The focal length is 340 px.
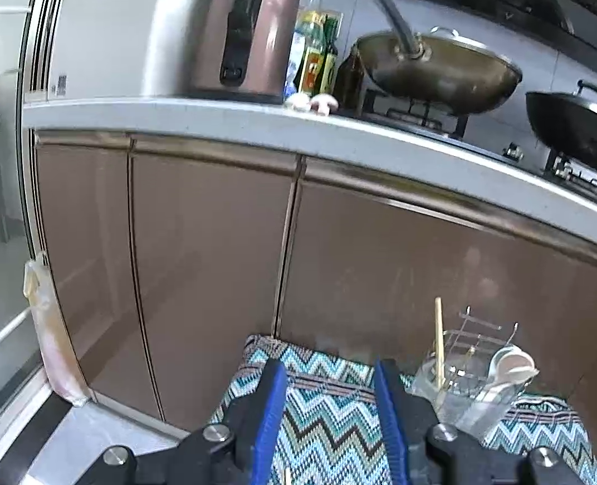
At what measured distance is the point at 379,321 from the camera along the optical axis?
1.534 ft

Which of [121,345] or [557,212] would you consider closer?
[557,212]

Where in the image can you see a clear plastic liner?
(469,393)

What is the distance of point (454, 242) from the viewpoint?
0.395 meters

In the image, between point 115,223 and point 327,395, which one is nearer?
point 327,395

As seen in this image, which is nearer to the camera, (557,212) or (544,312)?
(557,212)

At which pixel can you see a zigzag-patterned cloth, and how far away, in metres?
(335, 437), 0.372 metres

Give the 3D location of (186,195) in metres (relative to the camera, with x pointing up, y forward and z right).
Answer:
(0.068, 0.458, -0.156)

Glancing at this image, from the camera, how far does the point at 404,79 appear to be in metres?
0.537

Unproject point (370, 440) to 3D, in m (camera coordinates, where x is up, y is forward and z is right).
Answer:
(-0.248, 0.371, 0.087)

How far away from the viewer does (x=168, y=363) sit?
614 millimetres

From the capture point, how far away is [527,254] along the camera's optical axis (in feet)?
1.228

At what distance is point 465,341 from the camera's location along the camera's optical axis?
44.4 centimetres

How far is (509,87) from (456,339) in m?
0.461

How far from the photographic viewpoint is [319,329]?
498 mm

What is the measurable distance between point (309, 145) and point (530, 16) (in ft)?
2.578

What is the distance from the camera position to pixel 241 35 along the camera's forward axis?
1.272 ft

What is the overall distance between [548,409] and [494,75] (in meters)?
0.590

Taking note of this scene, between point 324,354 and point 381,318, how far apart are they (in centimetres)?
10.9
